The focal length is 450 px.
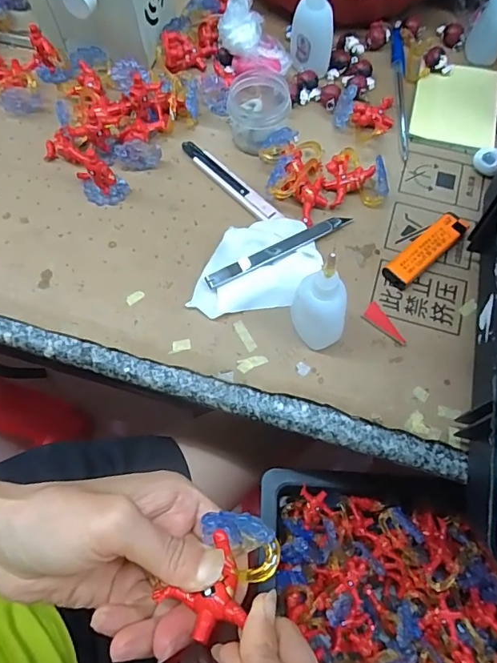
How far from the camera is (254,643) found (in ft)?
0.536

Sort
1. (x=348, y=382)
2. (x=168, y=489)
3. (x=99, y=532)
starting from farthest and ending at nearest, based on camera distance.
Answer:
(x=348, y=382) → (x=168, y=489) → (x=99, y=532)

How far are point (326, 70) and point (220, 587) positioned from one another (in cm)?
45.8

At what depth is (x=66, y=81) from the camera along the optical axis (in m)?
0.456

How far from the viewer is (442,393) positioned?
329mm

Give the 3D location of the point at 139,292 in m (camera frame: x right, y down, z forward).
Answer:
(-0.087, -0.031, 0.364)

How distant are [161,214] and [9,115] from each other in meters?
0.199

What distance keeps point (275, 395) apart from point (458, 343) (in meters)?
0.144

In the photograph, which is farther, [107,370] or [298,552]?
[298,552]

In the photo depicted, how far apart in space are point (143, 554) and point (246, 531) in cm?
4.7

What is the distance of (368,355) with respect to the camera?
0.340m

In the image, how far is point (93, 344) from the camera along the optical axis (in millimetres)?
357

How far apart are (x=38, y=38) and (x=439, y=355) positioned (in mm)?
456

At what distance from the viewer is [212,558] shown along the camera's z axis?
0.639 ft

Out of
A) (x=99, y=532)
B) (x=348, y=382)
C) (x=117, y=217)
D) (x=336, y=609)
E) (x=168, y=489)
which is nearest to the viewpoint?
(x=99, y=532)

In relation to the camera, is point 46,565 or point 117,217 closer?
point 46,565

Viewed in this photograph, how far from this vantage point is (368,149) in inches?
16.64

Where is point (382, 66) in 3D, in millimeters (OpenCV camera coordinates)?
(135, -267, 458)

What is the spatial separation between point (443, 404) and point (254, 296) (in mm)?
159

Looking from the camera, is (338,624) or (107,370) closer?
(107,370)

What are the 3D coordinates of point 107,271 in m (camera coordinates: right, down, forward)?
(-0.116, -0.049, 0.374)

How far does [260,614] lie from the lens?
0.173m

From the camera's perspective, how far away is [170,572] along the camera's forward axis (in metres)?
0.187
